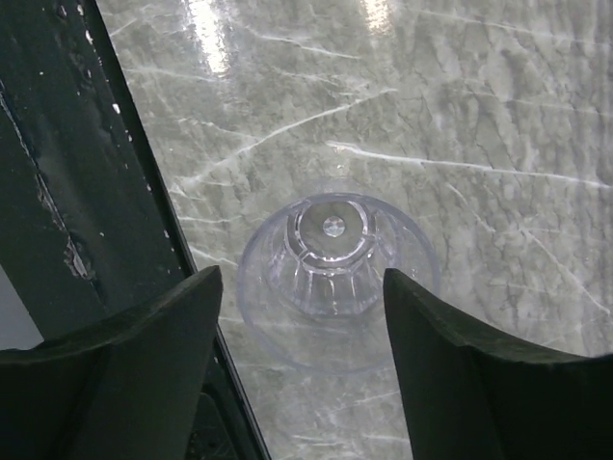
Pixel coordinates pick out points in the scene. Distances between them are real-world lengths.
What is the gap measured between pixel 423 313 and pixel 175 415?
71 millimetres

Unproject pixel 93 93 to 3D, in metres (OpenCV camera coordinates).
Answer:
(-0.123, -0.079, 0.220)

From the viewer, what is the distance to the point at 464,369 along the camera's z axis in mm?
67

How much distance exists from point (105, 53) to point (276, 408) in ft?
0.868

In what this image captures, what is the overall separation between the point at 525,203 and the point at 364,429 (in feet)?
0.672

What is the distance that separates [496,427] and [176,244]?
0.731 feet

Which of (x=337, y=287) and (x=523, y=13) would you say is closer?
(x=523, y=13)

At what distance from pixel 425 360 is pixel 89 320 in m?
0.254

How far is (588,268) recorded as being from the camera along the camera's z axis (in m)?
0.244

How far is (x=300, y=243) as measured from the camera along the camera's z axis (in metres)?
0.246

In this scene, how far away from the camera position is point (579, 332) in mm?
260

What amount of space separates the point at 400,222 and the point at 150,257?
0.164 m

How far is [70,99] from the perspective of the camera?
22.1 centimetres

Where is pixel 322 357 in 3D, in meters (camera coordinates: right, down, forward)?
(0.012, 0.092, 0.274)

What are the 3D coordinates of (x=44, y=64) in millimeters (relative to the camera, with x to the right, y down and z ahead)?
(-148, -94, 215)

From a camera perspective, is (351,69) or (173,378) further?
(351,69)

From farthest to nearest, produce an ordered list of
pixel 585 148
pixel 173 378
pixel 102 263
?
pixel 102 263
pixel 585 148
pixel 173 378

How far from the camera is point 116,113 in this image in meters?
0.223

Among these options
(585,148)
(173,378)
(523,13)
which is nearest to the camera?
(173,378)

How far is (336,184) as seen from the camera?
0.233 meters

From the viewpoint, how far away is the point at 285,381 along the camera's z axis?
0.282 meters

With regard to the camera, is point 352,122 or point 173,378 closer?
point 173,378

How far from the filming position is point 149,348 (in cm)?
8.6
